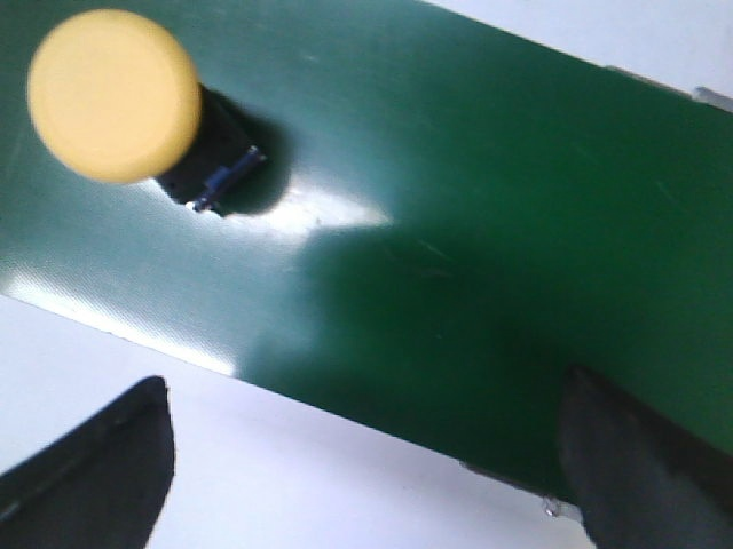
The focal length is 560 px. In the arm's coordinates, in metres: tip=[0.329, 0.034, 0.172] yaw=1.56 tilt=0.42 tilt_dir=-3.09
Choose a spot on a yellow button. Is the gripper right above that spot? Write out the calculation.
Yellow button: pixel (112, 82)
Where the gripper would land: (377, 362)
Error right in the image ≈ -0.061 m
Error up in the image ≈ 0.078 m
Image right, in the arm's axes = (cos(yaw), sin(yaw)) = (cos(1.56), sin(1.56)) = (0.011, 1.000)
Image up, in the arm's axes = (-sin(yaw), cos(yaw)) = (-1.000, 0.011)
Move = error right × image right + error up × image up = -0.061 × (0.011, 1.000) + 0.078 × (-1.000, 0.011) = (-0.079, -0.060) m
Goal = tip + move = (0.329, 0.034) + (-0.079, -0.060) = (0.250, -0.026) m
Length of the move = √((-0.079)² + (-0.060)²) = 0.099 m
Lined up (within 0.02 m)? 0.099 ≥ 0.02, so no
